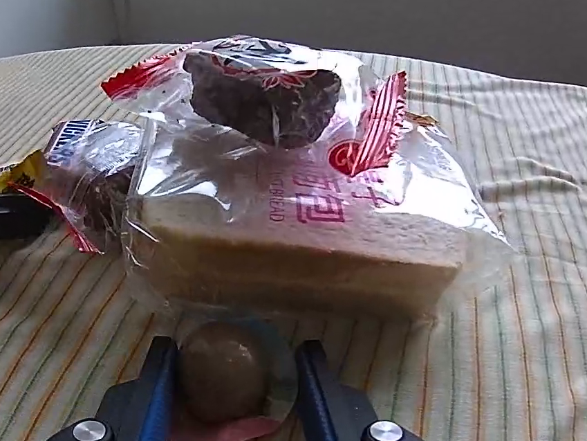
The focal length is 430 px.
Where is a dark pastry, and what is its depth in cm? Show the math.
Location: (276, 106)
Endpoints: (251, 138), (263, 65)
Apparent size = sqrt((263 - 251)^2 + (138 - 65)^2) = 74 px
True size ≈ 1.9 cm
Distance = focal length * true size / apparent size = 430 * 1.9 / 74 = 11.0 cm
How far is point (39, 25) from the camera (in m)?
0.58
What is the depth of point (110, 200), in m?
0.15
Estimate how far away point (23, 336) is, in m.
0.14
